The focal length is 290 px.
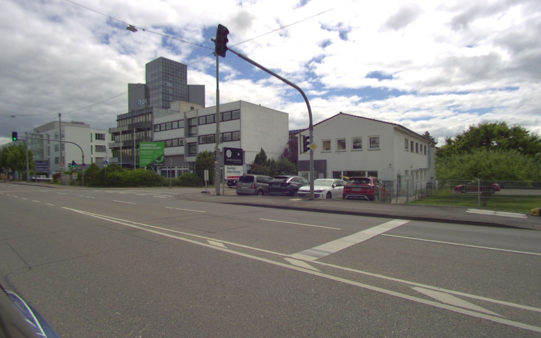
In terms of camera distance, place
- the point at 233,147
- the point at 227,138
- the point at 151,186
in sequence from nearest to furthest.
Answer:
the point at 151,186
the point at 233,147
the point at 227,138

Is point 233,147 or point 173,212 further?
point 233,147

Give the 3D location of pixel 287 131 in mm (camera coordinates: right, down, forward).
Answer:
(3548, -7473, 60031)

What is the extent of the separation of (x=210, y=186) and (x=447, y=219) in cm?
3206

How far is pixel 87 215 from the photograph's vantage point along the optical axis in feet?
34.9

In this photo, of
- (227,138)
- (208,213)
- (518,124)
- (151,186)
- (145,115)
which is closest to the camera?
(208,213)

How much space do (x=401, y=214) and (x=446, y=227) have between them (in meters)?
2.17

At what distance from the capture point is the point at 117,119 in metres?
73.1

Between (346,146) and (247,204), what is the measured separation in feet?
63.8

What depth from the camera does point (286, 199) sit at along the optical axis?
1621cm

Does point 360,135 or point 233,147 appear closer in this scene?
point 360,135

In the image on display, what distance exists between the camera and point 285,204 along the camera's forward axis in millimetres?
14202

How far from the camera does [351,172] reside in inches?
1502

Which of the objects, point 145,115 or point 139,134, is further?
point 139,134

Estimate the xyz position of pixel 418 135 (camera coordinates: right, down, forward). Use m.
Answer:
(18.19, -4.02, 36.23)

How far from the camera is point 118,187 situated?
3318cm

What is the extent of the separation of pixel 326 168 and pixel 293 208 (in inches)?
807

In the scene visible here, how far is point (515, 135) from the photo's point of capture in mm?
24035

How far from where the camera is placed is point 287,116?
197 feet

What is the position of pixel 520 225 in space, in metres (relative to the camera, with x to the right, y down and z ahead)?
(6.98, 1.54, 8.32)

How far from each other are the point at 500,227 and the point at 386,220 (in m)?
2.98

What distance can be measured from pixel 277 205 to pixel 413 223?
6.14 meters

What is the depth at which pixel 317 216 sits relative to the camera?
1078 centimetres
